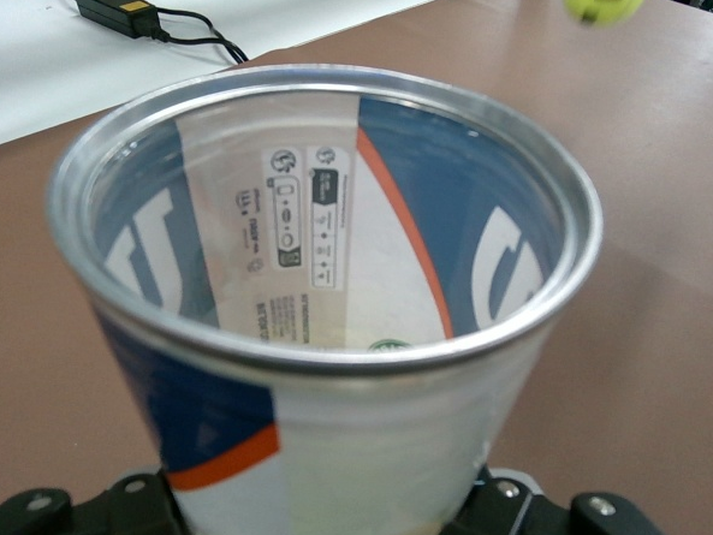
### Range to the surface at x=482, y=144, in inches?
4.9 inches.

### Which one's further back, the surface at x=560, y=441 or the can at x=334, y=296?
The surface at x=560, y=441.

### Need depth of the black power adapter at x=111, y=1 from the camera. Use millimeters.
587 millimeters.

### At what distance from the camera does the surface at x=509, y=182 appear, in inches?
4.7 inches.

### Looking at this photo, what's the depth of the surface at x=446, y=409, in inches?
2.9 inches.

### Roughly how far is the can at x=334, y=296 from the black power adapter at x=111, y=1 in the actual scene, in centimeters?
62.1 centimeters.

